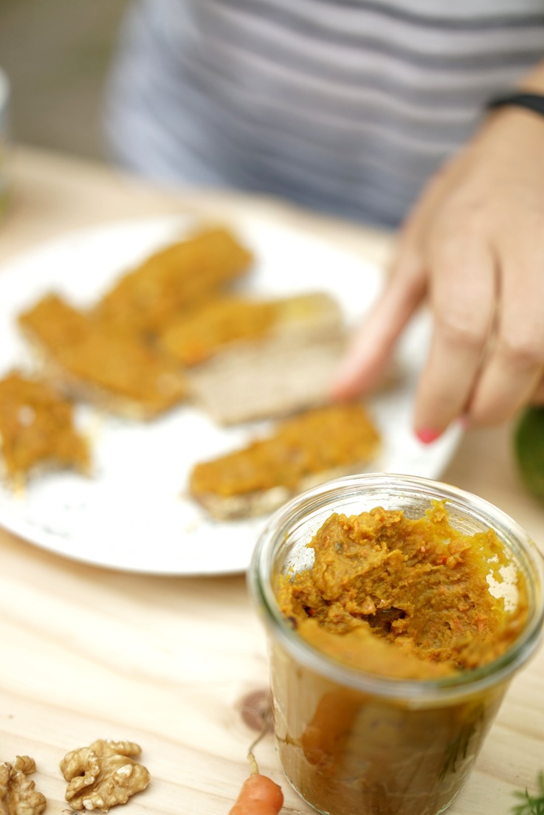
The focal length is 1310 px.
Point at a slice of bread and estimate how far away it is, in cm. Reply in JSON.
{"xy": [286, 461], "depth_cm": 56.8}
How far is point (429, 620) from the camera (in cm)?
42.6
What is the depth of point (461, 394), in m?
0.513
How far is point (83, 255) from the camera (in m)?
0.690
